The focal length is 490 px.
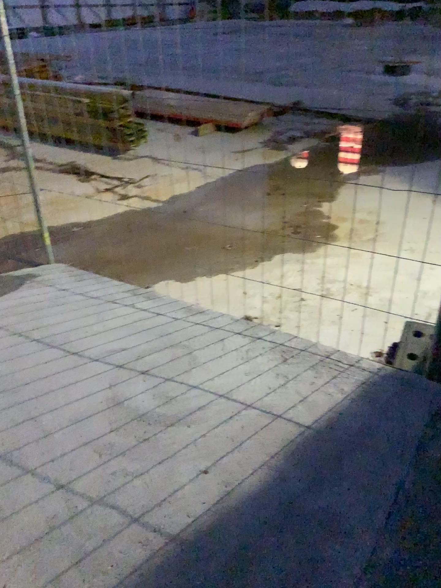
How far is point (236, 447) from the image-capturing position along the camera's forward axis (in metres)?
1.83

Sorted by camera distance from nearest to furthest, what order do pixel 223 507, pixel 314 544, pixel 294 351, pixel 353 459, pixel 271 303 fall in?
pixel 314 544 → pixel 223 507 → pixel 353 459 → pixel 294 351 → pixel 271 303

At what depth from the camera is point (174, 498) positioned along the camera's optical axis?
166 centimetres

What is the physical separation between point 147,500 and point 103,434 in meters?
0.38

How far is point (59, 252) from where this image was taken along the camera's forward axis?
3.84 meters

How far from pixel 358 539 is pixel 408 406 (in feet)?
2.15

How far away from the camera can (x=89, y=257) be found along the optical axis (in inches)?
150

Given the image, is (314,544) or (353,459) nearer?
(314,544)

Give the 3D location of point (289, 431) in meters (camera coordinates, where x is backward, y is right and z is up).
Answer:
(-1.88, 0.27, -0.56)

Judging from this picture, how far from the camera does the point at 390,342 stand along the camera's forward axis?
110 inches

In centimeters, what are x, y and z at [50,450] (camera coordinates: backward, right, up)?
(-188, -65, -63)

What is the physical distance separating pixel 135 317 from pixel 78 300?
438mm

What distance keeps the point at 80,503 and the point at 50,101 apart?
2.18 metres

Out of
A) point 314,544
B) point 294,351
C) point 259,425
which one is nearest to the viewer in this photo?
point 314,544

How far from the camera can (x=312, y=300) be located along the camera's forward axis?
319 centimetres

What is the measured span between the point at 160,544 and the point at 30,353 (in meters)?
1.30

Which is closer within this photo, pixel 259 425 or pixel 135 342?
pixel 259 425

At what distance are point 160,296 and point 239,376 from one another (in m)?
0.93

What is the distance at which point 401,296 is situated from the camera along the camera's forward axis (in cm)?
320

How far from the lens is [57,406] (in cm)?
209

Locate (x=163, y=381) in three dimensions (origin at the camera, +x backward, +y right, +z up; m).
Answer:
(-2.19, -0.25, -0.42)

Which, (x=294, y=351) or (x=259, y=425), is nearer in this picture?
(x=259, y=425)

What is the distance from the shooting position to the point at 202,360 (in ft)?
7.56
